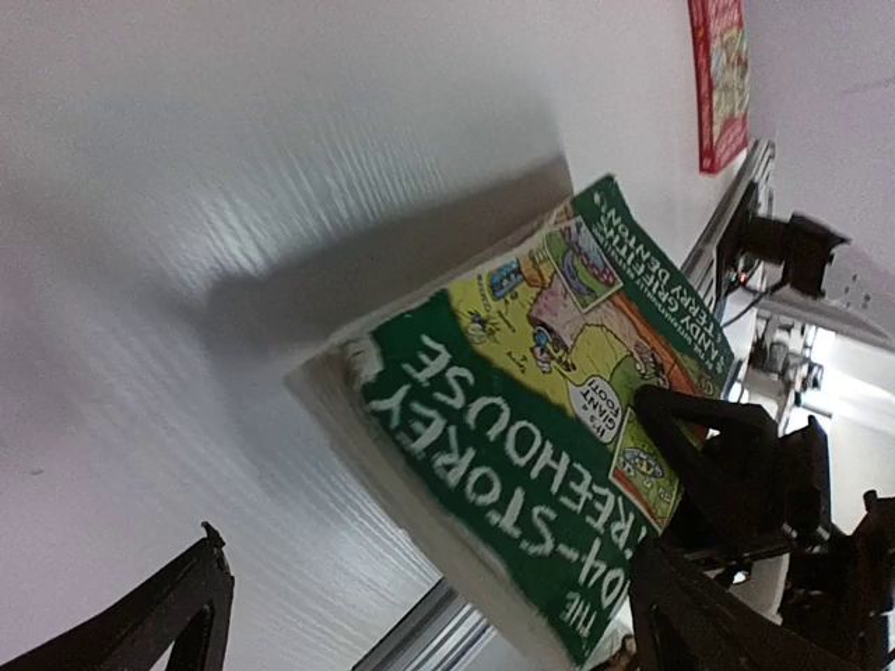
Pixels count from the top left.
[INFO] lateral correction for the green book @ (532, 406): right
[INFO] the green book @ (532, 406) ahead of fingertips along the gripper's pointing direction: 6.9 centimeters
